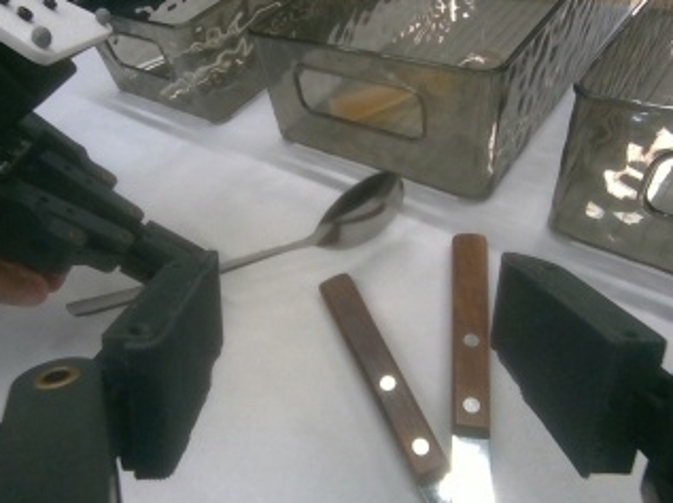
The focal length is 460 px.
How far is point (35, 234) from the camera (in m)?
0.172
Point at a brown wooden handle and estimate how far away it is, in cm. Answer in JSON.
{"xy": [417, 444], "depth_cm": 16.3}
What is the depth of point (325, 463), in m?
0.173
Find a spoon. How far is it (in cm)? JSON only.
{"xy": [361, 213], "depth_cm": 23.4}
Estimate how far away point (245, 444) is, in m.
0.184
